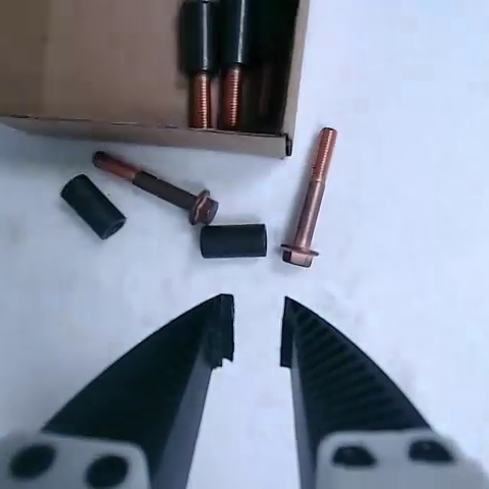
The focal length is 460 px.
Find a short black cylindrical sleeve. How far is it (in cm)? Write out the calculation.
Location: (92, 206)
Edges: (81, 217), (104, 195)
Span in the image = √((104 - 81)² + (217 - 195)²) = 32 px
Actual span ≈ 1.7 cm
Distance = focal length × actual span / span in the image = 460 × 1.7 / 32 = 24.4 cm
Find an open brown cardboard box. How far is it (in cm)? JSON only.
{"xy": [83, 60], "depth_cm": 26.3}
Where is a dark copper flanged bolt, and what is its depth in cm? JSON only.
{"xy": [149, 186], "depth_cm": 25.1}
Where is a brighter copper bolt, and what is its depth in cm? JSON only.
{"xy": [310, 195], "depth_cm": 24.7}
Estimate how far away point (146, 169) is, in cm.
26.1
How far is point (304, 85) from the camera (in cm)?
25.6
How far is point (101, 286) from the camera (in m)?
0.26
